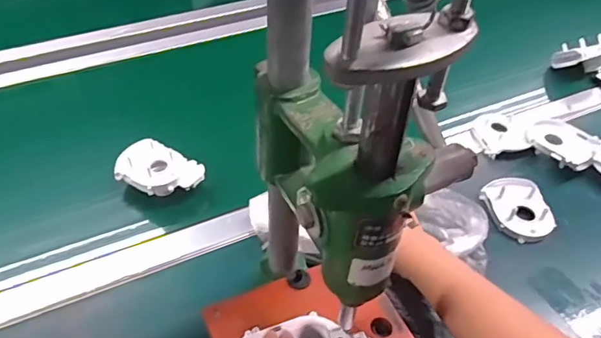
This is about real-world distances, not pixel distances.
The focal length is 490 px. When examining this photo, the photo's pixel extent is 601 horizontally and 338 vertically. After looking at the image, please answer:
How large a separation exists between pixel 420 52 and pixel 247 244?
377 millimetres

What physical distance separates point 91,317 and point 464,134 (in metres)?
0.538

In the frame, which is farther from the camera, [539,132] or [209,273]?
[539,132]

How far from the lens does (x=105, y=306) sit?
19.04 inches

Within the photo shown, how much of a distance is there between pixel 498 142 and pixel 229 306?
1.445 ft

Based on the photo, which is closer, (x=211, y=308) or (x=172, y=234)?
(x=211, y=308)

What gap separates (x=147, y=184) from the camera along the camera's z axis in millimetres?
568

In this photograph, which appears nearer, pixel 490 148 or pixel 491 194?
pixel 491 194

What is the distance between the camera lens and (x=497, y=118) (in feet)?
2.316

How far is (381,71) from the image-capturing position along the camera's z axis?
20.1 cm

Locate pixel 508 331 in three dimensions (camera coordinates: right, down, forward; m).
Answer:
(0.152, 0.119, 0.376)

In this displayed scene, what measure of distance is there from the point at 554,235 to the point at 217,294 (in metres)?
0.380

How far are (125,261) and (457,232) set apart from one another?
1.188 ft

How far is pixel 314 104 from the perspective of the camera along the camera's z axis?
12.82 inches

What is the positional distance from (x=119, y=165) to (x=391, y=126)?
0.429 m

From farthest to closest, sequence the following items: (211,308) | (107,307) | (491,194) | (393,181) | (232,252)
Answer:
(491,194) > (232,252) > (107,307) > (211,308) > (393,181)

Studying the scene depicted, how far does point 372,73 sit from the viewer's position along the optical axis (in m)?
0.202

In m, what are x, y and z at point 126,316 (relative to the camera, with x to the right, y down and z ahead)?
(-0.171, 0.146, 0.476)

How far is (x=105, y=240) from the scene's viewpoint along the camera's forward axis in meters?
0.552

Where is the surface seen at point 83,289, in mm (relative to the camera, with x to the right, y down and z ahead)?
(-227, 125, 501)

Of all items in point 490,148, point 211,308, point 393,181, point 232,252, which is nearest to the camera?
point 393,181

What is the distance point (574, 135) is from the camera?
0.673 metres

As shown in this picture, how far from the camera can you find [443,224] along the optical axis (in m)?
0.563
